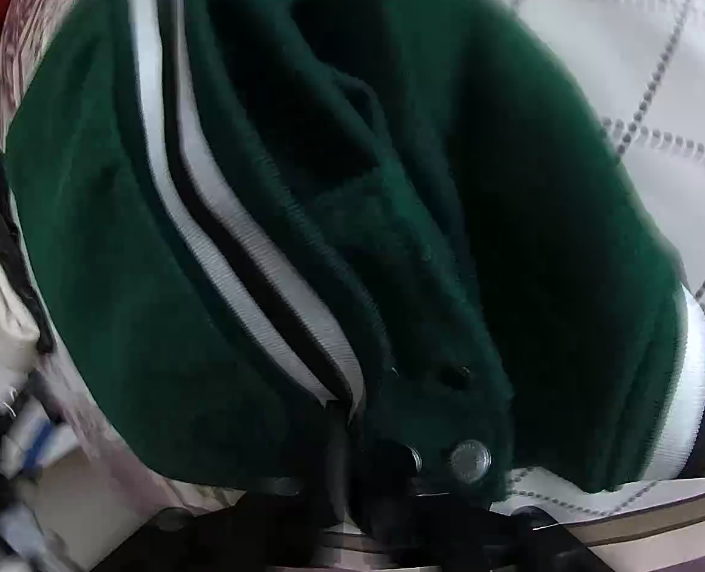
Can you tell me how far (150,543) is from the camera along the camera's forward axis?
55 mm

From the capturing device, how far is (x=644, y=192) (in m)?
0.113

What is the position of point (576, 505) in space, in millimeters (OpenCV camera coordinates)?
(121, 115, 148)

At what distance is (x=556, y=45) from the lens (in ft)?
0.364

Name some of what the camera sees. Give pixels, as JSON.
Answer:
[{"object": "jacket", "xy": [414, 179]}]

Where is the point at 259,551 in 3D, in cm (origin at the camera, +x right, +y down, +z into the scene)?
(-1.7, 4.8, 5.4)

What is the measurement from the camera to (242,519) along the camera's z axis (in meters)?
0.064

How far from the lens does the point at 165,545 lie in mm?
55

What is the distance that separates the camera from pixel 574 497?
147 mm

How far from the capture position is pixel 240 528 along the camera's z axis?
6.1 centimetres

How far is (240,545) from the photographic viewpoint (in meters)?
0.056
